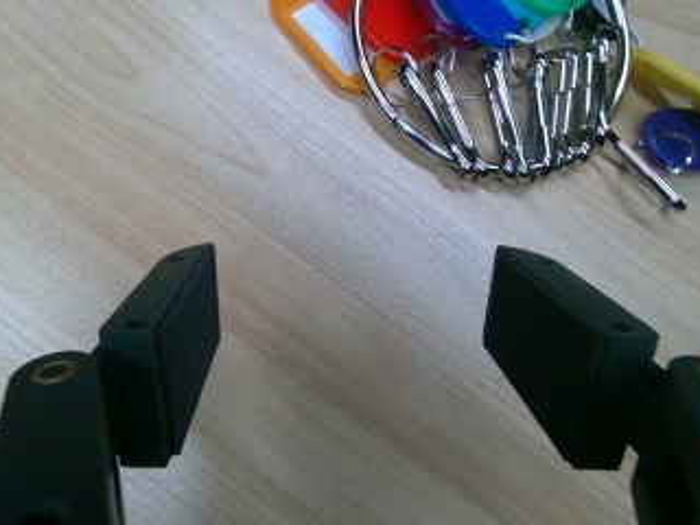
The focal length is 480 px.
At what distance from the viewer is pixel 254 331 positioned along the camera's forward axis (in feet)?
0.42

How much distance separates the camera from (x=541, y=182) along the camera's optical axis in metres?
0.15

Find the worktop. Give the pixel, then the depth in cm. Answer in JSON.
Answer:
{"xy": [68, 132], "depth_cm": 13.0}

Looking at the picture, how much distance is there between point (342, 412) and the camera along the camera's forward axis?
128mm

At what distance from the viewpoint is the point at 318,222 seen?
13.7cm

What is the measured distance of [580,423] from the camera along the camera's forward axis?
74 mm

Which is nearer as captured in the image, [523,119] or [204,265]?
[204,265]

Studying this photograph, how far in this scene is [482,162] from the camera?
14.2cm

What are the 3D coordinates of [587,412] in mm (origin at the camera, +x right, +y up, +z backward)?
(35, -22, -73)

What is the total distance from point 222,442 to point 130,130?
0.299 ft

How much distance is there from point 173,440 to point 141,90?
0.352 ft

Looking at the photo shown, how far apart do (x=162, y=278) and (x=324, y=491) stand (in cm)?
7.6

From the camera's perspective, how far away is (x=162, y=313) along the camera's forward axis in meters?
0.07

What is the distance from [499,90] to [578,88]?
0.03 metres

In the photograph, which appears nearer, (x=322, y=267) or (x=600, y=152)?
(x=322, y=267)

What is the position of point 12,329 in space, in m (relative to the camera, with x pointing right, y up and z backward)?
(-0.088, -0.018, -0.117)

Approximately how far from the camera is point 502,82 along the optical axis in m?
0.14
